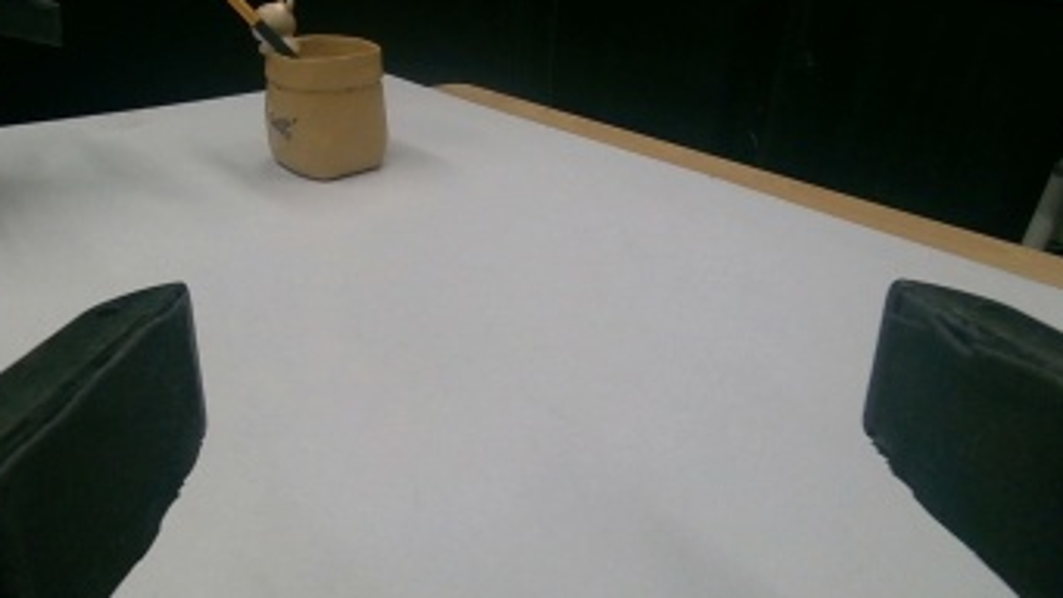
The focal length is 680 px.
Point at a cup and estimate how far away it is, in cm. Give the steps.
Location: (325, 116)
Edge pixels: (266, 107), (384, 107)
Span in pixels = 384 - 266 = 118 px
Actual span ≈ 7.5 cm
Depth = focal length × actual span / span in pixels = 680 × 7.5 / 118 = 43.2 cm
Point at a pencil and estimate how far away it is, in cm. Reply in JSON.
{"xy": [257, 26], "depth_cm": 41.0}
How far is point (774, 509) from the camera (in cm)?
19.9
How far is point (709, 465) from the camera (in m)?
0.215
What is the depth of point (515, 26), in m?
1.511
